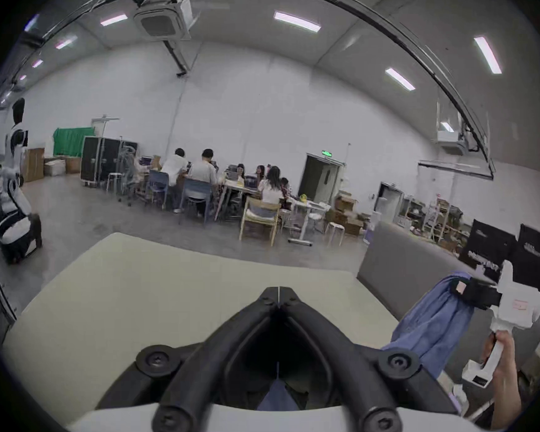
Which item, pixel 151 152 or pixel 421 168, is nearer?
pixel 151 152

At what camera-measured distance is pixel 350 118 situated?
5708 mm

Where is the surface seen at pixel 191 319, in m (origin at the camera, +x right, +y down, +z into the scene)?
(-0.341, 0.443, 0.630)

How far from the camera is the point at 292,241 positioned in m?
3.288

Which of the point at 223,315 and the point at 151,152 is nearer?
the point at 223,315

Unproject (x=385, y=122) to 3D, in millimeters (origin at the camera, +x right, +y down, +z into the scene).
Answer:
(5046, -4154, 5956)

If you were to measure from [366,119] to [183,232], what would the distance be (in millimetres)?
7490

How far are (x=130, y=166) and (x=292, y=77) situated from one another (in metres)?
5.739

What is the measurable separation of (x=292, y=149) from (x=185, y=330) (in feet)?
19.432

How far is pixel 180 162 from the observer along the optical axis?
9.339 feet

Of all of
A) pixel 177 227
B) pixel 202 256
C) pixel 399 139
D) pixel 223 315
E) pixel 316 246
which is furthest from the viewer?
pixel 399 139

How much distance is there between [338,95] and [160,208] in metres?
6.899

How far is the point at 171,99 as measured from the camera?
4.491m

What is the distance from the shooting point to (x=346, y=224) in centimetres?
515.0

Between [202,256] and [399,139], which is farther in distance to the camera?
[399,139]

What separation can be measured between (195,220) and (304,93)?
5514mm

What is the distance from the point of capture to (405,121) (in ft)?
19.924

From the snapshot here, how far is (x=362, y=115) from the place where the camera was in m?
5.736

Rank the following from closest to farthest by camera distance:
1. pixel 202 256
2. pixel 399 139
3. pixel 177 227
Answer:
pixel 202 256 → pixel 177 227 → pixel 399 139

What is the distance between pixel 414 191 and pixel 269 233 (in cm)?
860.6

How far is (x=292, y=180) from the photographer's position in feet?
19.682

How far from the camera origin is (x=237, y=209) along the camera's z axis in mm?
4547

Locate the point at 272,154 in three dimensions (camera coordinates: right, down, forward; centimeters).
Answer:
(6.0, -205.4, 564.1)
